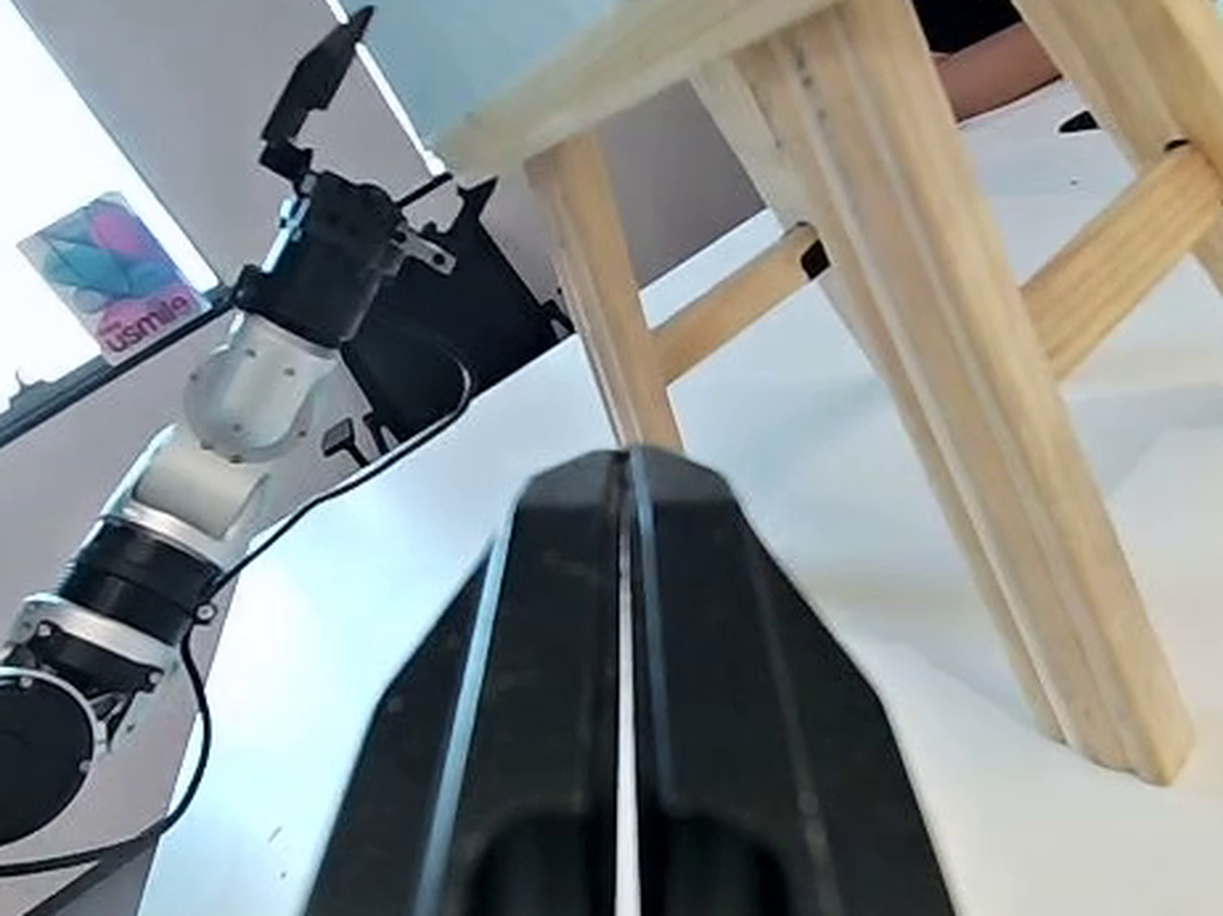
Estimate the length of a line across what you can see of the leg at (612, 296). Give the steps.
True size ≈ 2.4 cm
Edge pixels: (572, 309), (635, 290)
Apparent size = √((635 − 572)² + (309 − 290)²) = 66 px
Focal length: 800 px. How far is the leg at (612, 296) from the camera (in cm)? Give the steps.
Distance = focal length × true size / apparent size = 800 × 2.4 / 66 = 29.1 cm
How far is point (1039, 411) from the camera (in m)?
0.176
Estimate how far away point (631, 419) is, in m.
0.302
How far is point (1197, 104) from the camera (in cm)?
23.8
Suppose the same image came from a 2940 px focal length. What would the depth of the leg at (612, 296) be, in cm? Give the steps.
Distance = focal length × true size / apparent size = 2940 × 2.4 / 66 = 106.9 cm
